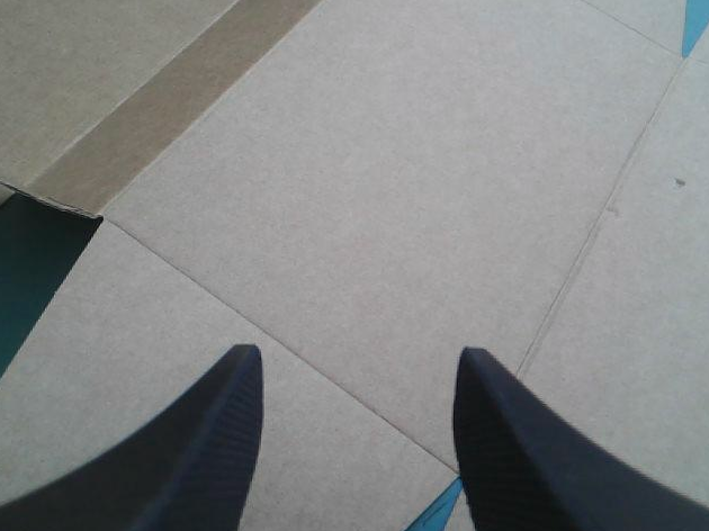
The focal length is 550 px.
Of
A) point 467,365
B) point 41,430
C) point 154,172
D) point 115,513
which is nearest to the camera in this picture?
point 115,513

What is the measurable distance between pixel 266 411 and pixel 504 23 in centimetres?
26.0

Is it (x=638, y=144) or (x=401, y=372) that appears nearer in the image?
(x=401, y=372)

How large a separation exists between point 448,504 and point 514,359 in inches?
2.57

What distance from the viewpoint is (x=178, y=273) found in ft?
0.781

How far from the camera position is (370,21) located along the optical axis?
0.307m

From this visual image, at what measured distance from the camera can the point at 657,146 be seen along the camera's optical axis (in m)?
0.293

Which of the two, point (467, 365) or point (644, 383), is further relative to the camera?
point (644, 383)

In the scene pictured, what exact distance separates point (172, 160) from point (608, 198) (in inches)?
8.36

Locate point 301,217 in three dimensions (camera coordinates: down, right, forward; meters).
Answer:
(-0.022, -0.025, 0.255)

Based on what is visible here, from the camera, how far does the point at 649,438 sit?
0.740 ft

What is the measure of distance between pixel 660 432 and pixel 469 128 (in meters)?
0.162

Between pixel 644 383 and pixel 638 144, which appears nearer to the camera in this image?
pixel 644 383

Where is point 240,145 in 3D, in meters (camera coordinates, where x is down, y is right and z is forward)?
(-0.058, -0.055, 0.265)

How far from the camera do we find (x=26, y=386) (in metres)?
0.215

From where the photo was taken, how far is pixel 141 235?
243 millimetres

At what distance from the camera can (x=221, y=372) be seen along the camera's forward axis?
104mm

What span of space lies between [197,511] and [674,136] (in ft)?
1.005

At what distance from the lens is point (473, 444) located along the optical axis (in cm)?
10.7

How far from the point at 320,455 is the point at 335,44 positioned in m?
0.208

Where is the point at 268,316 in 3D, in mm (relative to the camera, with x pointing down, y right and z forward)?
(22, -36, 236)

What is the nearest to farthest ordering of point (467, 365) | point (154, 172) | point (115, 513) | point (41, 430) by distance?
point (115, 513) < point (467, 365) < point (41, 430) < point (154, 172)

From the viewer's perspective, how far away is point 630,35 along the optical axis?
33.1cm
